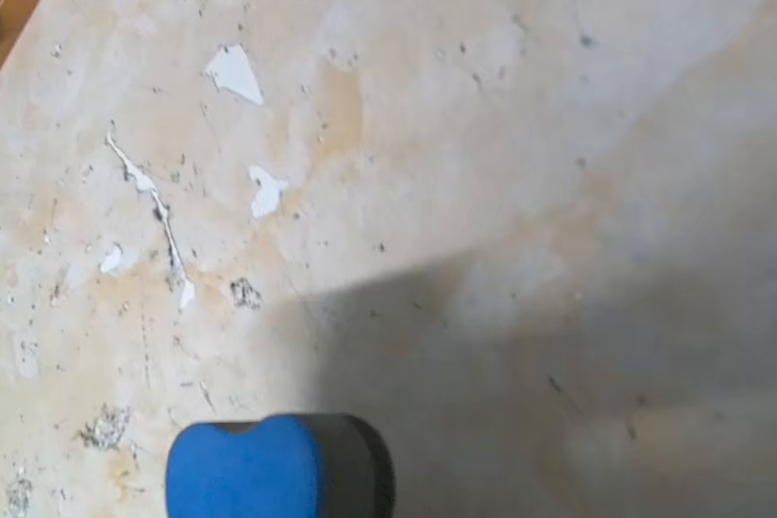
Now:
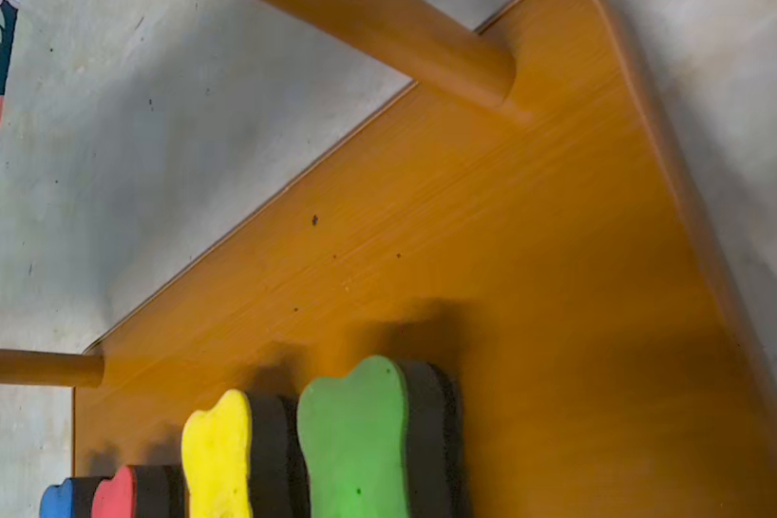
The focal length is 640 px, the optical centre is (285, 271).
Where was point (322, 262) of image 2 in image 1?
out of view
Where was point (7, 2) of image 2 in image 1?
out of view
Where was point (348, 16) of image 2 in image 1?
out of view
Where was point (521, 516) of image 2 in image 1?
out of view
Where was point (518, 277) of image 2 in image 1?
out of view
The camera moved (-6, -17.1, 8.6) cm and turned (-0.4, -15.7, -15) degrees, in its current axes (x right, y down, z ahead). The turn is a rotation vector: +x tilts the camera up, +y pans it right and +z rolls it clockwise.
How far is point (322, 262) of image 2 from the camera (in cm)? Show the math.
Same point in image 1: out of view, so can't triangulate
Depth by eye ~ 20.2 cm
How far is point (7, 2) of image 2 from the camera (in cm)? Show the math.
Same point in image 1: out of view, so can't triangulate
Depth by eye ~ 68.7 cm
